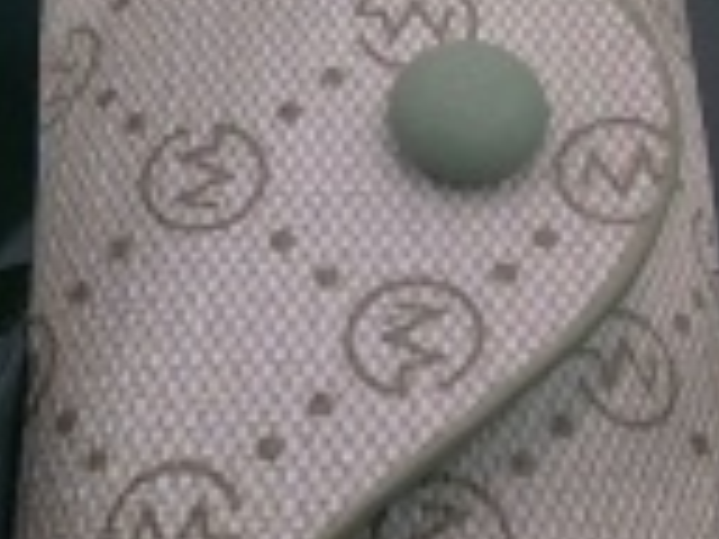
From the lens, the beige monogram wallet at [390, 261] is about 7.3cm away.
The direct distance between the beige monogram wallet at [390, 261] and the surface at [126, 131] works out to 2.0cm.
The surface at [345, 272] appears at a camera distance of 7.2cm.
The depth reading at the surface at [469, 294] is 7.2cm.
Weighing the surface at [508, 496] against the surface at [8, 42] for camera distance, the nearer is the surface at [508, 496].
